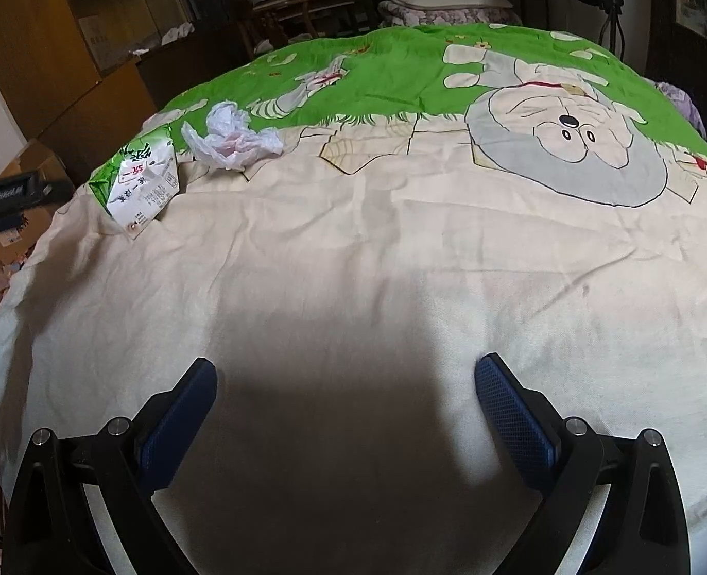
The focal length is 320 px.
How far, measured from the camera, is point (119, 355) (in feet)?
0.459

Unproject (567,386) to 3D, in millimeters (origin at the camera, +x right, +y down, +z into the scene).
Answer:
(75, 36, 90)

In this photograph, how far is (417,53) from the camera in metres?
0.316

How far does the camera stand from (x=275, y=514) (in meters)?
0.086

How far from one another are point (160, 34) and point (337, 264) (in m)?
1.563

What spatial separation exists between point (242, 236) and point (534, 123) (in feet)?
0.718

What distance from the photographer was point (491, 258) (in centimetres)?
12.7

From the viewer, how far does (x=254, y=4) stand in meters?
1.067

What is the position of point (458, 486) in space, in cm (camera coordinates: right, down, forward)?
(3.3, 6.3, 8.1)

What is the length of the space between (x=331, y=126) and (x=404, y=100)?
0.072 m

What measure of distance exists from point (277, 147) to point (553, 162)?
0.184 meters

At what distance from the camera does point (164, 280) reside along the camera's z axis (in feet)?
0.538

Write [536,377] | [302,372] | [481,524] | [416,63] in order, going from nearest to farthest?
[481,524] → [536,377] → [302,372] → [416,63]

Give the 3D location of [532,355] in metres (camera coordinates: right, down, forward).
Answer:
(0.064, 0.025, 0.100)

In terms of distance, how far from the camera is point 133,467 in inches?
2.07

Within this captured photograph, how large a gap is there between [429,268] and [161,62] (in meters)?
1.087

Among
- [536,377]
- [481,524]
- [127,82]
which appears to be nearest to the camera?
[481,524]

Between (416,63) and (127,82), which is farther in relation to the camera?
(127,82)

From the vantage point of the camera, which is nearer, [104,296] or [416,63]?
[104,296]

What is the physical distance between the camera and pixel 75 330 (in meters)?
0.162

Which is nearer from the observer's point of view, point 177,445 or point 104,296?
point 177,445

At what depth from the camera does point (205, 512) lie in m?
0.088

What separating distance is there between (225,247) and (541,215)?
0.553 ft
